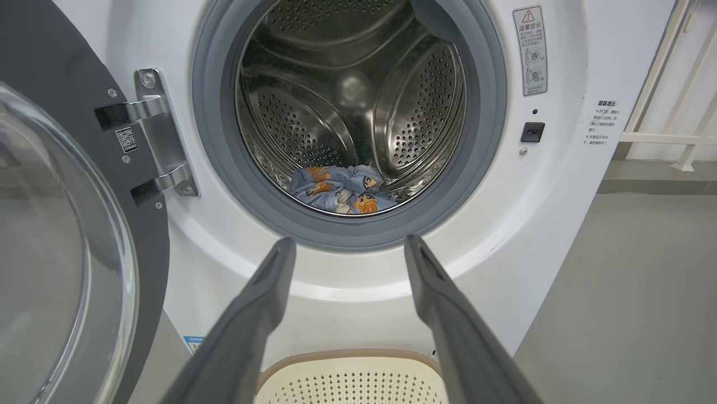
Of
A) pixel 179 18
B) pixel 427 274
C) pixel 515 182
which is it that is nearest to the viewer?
pixel 427 274

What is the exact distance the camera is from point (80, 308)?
0.659 feet

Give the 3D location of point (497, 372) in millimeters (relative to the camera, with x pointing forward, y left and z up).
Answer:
(53, -28, -35)

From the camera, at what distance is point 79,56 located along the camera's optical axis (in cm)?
19.0

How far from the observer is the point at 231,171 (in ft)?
1.020

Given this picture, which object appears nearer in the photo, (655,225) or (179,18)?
(179,18)

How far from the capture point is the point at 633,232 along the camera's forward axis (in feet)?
2.925

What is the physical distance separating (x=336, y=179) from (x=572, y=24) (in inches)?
14.43

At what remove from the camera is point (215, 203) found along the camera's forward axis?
0.331m

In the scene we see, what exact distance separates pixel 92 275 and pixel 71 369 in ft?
0.237

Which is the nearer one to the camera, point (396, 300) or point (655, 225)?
point (396, 300)

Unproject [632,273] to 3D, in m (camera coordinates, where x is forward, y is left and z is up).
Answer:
(0.720, -0.764, -0.211)

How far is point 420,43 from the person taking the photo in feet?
1.724

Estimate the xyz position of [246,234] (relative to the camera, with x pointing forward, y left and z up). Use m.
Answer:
(0.354, 0.143, -0.049)

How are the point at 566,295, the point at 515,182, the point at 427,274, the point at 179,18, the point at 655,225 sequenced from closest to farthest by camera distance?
the point at 427,274
the point at 179,18
the point at 515,182
the point at 566,295
the point at 655,225

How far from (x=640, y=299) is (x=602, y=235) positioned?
0.959 ft

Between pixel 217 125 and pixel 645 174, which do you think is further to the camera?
pixel 645 174

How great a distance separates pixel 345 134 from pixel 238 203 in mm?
359

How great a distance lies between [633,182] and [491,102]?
4.371 feet

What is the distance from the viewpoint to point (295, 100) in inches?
22.96

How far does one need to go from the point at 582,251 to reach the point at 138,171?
1.064m

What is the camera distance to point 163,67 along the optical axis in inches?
10.00

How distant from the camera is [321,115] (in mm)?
612
